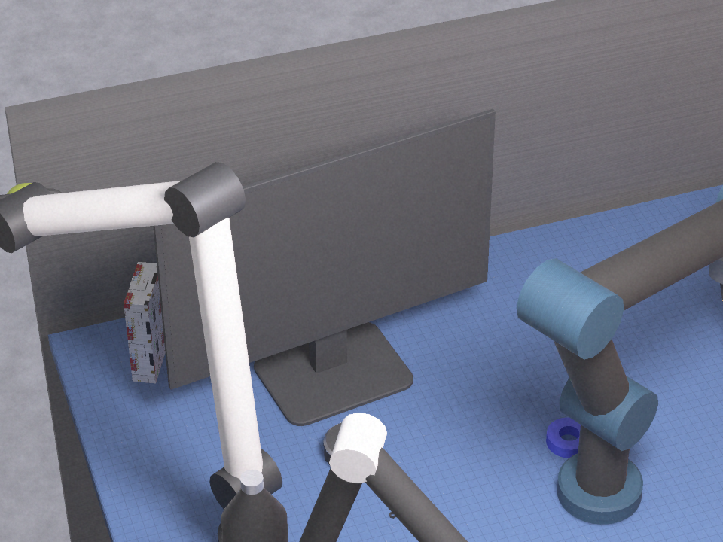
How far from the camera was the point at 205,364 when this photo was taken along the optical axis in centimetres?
304.5

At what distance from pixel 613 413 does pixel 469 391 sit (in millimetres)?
396

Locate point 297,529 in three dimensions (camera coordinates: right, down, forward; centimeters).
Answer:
(-9.5, 38.2, 295.3)

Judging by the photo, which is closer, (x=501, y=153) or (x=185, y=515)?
(x=185, y=515)

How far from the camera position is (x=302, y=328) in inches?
121.86

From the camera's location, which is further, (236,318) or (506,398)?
(506,398)

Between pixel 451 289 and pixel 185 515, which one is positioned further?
pixel 451 289

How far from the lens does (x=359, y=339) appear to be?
324.7cm

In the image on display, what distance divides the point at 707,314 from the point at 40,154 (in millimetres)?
1117

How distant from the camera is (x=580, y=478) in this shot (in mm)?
2955

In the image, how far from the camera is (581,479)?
2.96 metres

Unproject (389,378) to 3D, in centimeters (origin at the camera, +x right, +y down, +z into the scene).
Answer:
(4.5, 17.0, 317.8)

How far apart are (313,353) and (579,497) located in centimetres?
49.7

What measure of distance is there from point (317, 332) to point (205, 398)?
0.21 meters

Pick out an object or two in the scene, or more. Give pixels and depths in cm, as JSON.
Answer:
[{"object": "monitor", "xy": [340, 266], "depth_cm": 305.1}, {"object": "box", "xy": [144, 324], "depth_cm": 310.2}]

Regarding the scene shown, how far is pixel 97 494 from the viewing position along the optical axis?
3021 millimetres

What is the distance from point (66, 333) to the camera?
327.7cm

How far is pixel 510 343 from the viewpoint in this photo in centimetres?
325.2
